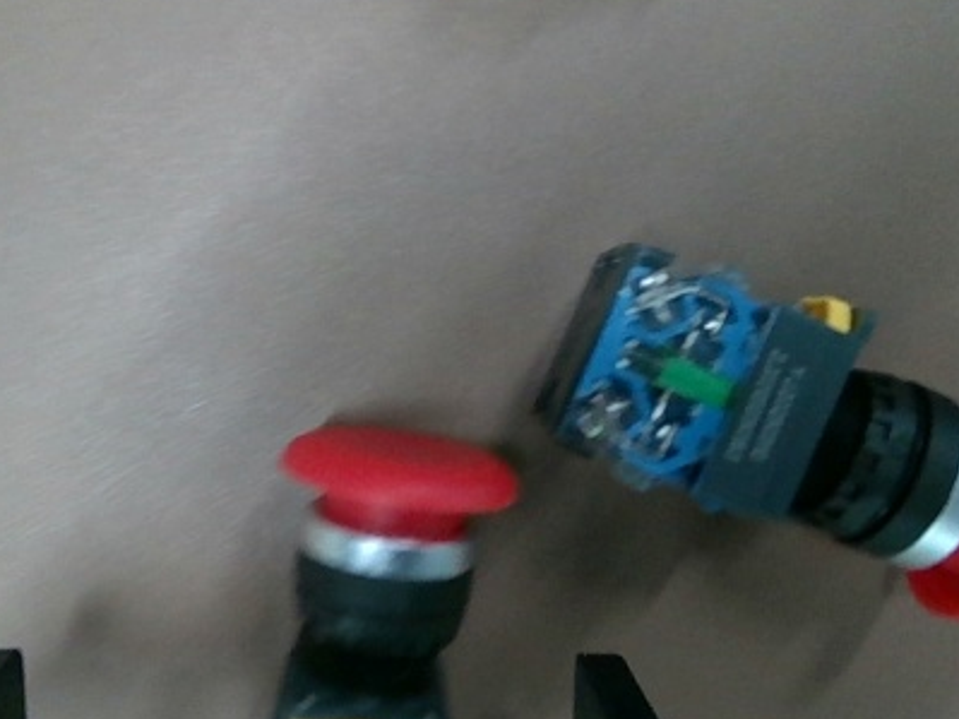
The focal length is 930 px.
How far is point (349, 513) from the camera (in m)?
0.150
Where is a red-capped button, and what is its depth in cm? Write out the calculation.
Pixel: (404, 484)
Edge pixels: (283, 467), (514, 500)
Size in pixels = √((514 − 283)² + (500 − 467)²) = 233 px
Actual size ≈ 3.8 cm
Distance = focal length × actual size / size in pixels = 930 × 3.8 / 233 = 15.2 cm
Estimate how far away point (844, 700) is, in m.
0.171
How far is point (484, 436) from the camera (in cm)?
17.1
